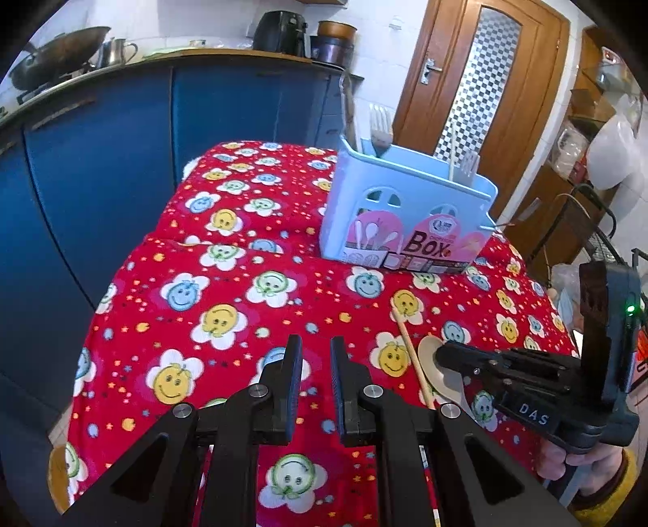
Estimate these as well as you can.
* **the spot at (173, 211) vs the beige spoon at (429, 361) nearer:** beige spoon at (429, 361)
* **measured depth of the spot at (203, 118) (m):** 0.542
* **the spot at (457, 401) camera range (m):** 0.156
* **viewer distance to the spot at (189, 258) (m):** 0.204
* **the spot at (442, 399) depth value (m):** 0.159
